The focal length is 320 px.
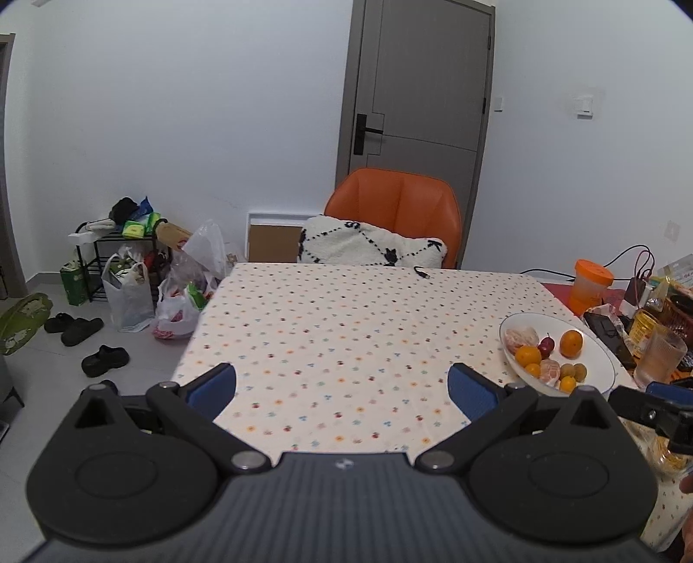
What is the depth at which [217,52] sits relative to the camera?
133.5 centimetres

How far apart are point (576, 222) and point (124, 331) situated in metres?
2.30

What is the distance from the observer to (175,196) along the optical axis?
1.69 m

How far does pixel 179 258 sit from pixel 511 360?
5.881ft

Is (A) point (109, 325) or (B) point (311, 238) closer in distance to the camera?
(B) point (311, 238)

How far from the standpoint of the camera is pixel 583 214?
1.01m

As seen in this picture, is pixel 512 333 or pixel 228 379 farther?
pixel 512 333

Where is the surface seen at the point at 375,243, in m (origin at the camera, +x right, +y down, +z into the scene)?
(0.100, -0.150, 1.029)

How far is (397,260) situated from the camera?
103.0 cm

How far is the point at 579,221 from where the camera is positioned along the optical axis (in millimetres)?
1037

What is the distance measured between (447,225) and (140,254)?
5.428 feet

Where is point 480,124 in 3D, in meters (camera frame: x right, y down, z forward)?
(0.836, -1.018, 1.677)

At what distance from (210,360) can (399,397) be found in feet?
0.79

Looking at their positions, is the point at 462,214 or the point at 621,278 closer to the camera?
the point at 621,278

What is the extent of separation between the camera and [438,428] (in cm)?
31.9

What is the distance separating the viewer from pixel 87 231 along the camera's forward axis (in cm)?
148.9

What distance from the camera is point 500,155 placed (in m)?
1.57
